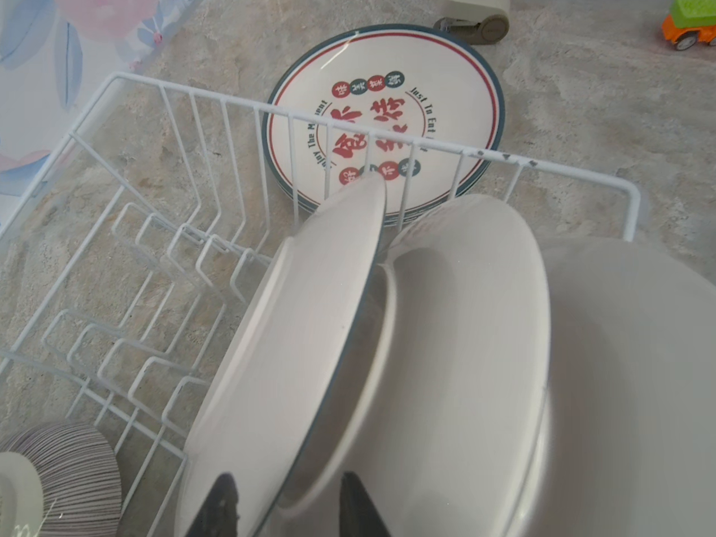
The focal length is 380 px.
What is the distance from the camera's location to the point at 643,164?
1.113ft

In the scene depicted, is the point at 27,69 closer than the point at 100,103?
Yes

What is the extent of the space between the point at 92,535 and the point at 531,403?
0.257m

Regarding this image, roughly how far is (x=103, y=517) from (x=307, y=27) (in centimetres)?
46.4

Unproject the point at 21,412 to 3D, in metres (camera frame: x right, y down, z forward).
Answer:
(-0.282, 0.113, 0.270)

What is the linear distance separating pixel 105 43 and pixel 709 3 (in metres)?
0.567

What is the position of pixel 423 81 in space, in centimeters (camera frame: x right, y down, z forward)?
(5.5, -15.7, 36.2)

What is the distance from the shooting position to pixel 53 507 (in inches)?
7.41

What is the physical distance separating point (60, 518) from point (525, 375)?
0.255m

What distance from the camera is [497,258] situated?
0.137 m

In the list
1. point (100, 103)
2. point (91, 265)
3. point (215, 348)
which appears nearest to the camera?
point (215, 348)

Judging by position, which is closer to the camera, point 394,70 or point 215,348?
point 215,348

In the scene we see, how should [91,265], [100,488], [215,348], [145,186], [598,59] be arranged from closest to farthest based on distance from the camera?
[100,488], [215,348], [91,265], [145,186], [598,59]

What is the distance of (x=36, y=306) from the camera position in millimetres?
307

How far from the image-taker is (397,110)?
35.6 centimetres

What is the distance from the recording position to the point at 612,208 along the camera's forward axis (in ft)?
1.067

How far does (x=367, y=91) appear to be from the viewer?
36.5 centimetres

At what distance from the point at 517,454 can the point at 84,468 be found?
25.0cm

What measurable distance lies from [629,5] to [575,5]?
0.042 m

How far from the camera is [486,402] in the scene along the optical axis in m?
0.099

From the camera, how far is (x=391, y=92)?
0.363 m

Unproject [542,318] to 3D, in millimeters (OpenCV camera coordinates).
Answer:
(47, 12, 110)

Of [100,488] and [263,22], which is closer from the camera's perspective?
[100,488]
